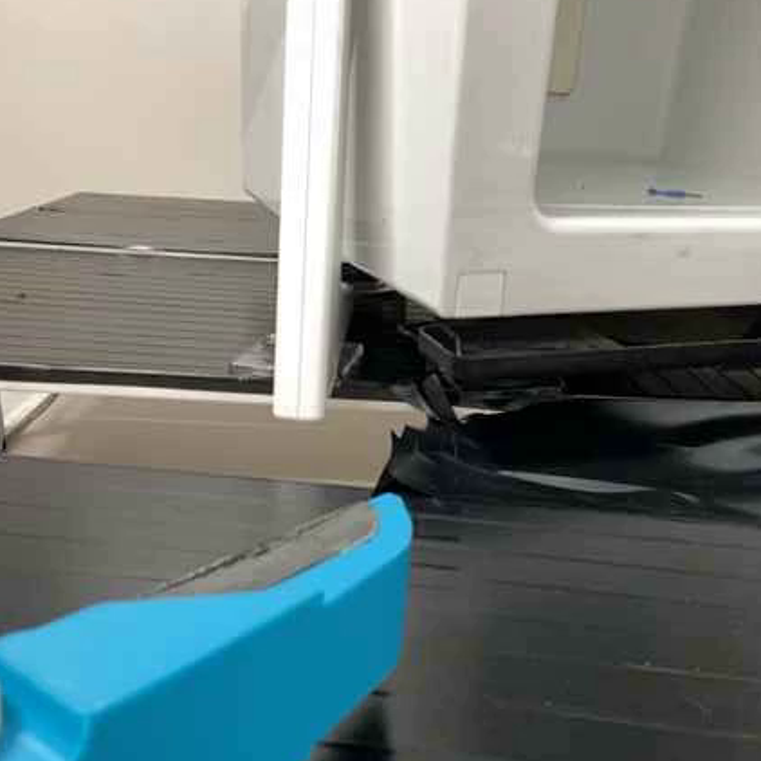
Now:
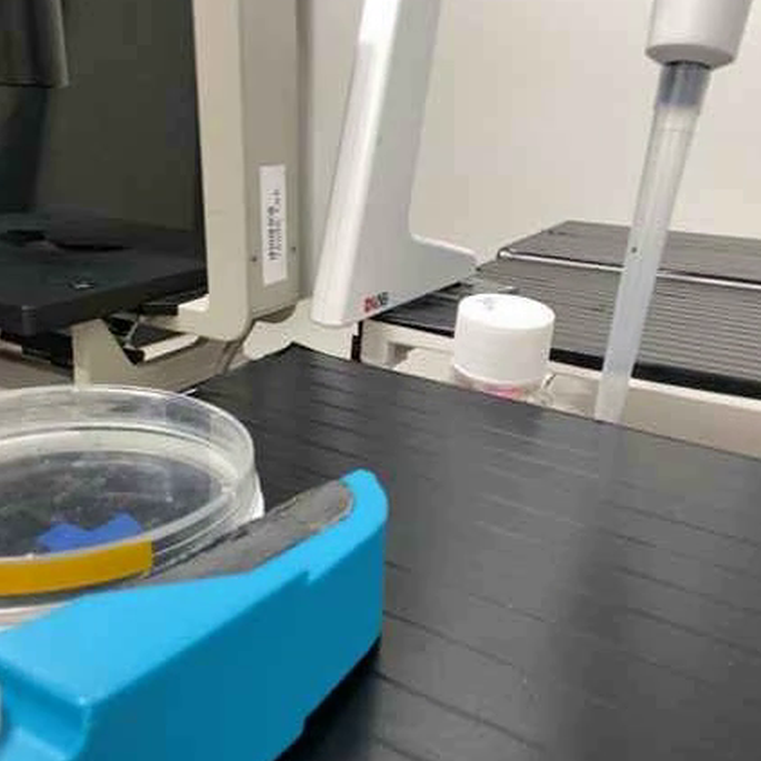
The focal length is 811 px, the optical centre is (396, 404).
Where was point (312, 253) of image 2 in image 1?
out of view
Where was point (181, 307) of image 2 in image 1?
out of view
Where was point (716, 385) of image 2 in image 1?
[84, 378]
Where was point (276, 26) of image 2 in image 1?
out of view
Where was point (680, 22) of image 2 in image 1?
out of view
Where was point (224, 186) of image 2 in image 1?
out of view
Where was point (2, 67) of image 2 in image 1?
out of view
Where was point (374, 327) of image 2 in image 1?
out of view
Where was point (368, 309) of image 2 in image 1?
out of view
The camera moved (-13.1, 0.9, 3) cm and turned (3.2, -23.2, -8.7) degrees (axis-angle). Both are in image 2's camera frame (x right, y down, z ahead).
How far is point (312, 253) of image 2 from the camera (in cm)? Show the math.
Match in image 1: out of view, so can't triangulate
Estimated depth ≈ 41.6 cm
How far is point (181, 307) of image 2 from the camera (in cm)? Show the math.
Match in image 1: out of view, so can't triangulate
Estimated depth ≈ 40.3 cm
